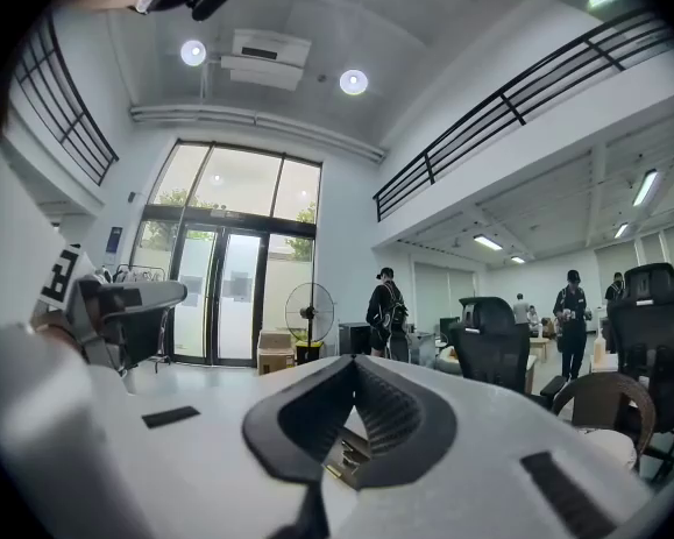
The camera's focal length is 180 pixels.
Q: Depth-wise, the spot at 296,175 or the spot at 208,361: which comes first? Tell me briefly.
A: It looks like the spot at 208,361 is nearer.
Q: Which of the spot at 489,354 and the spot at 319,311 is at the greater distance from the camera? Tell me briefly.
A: The spot at 319,311, it's more distant.
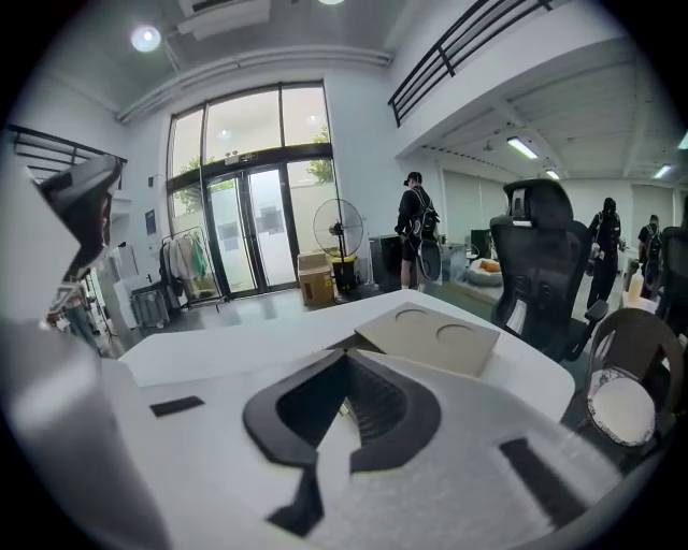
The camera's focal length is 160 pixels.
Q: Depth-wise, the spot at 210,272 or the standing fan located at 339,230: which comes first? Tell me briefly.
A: It looks like the standing fan located at 339,230 is nearer.
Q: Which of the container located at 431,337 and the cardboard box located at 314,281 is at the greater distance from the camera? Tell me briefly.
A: The cardboard box, it's more distant.
